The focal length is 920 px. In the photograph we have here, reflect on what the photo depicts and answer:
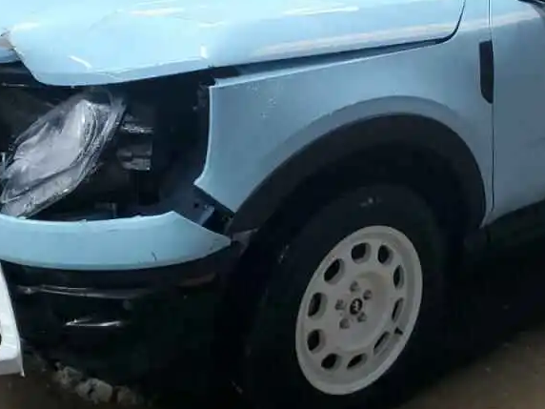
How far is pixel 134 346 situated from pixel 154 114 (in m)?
0.53

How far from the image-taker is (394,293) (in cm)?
258

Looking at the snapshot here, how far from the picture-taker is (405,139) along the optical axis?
237 cm

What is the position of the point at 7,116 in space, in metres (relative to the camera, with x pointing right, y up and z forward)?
(-0.71, 0.24, 2.51)

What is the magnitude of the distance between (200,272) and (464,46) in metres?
0.98

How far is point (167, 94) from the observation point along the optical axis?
82.0 inches

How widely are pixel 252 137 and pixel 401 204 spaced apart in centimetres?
57

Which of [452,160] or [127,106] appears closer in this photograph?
[127,106]

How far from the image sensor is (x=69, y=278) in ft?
6.78

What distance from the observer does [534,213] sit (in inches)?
114

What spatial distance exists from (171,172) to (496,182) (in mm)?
1085

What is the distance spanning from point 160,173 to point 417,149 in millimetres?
724

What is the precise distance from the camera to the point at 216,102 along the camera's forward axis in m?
2.03

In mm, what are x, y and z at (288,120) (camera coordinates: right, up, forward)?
(37, 197, 2146)

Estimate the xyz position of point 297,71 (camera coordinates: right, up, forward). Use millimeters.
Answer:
(60, 318, 2173)

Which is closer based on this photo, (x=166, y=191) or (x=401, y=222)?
(x=166, y=191)

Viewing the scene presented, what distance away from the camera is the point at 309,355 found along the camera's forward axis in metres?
2.46

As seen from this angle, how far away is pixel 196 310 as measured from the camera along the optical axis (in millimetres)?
2150

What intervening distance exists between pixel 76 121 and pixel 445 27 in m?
1.00

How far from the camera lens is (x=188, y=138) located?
2.10 meters
